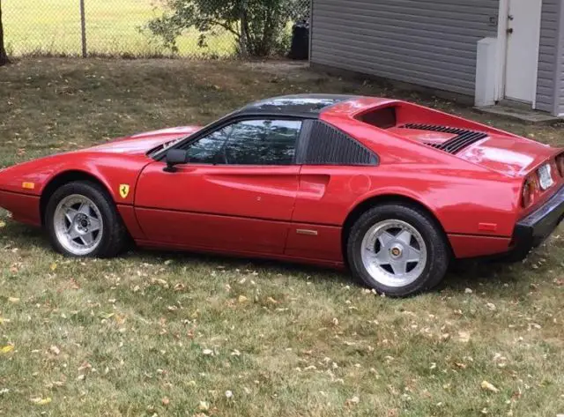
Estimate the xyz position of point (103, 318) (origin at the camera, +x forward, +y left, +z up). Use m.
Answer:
(5.29, 1.12, -0.69)

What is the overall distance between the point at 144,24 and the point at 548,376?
18033 millimetres

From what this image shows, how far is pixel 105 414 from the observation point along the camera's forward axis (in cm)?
409

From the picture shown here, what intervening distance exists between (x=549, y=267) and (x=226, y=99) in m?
8.41

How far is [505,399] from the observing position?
4.16m

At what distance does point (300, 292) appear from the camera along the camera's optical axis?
226 inches

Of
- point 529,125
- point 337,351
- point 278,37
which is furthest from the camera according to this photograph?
point 278,37

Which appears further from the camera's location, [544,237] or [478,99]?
[478,99]

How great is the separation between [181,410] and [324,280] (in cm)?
208

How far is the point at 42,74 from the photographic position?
14.7 m

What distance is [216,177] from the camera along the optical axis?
6.00 meters

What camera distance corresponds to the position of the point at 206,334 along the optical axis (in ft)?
16.6

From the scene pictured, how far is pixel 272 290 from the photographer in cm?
577

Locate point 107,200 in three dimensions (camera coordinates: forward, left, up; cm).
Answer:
(632, 131, 6)

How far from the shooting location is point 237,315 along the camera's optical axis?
17.5 ft

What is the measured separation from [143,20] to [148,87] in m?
8.72

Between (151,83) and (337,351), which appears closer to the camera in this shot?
(337,351)

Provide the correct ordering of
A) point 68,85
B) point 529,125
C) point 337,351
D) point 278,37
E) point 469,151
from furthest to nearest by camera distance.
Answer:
point 278,37, point 68,85, point 529,125, point 469,151, point 337,351

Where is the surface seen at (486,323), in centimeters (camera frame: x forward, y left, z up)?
(519, -126, -71)

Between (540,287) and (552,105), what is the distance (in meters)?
6.95

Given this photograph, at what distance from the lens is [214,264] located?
6406 millimetres

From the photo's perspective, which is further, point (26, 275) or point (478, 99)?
point (478, 99)

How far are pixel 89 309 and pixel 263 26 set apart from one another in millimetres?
14935
